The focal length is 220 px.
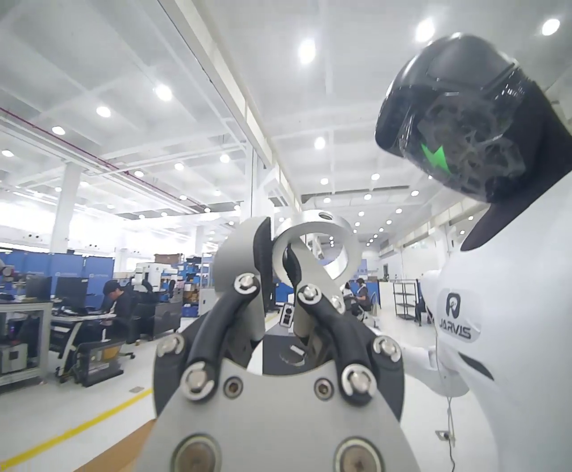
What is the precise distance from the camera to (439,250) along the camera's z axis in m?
6.99

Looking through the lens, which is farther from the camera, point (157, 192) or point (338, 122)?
point (157, 192)

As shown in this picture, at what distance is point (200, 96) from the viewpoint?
354.4 cm

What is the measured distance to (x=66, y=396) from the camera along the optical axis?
77.60 inches

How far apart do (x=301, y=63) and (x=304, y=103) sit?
73.4cm

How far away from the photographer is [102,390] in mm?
2166

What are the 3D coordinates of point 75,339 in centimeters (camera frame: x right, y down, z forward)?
(-250.3, 124.0, 245.4)

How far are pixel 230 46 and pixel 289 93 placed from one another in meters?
1.15

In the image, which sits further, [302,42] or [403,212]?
[403,212]

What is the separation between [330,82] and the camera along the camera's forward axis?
3.39 meters

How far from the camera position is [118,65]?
3.06m

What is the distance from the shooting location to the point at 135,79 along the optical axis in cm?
329.1

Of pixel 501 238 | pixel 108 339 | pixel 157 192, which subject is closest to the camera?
pixel 501 238

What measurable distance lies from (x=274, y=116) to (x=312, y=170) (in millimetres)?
2084

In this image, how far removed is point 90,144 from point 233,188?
11.490 ft

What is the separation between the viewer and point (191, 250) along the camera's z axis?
7194mm

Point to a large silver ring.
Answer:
(317, 228)

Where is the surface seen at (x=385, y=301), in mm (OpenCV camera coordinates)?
(3139, 1832, 6212)
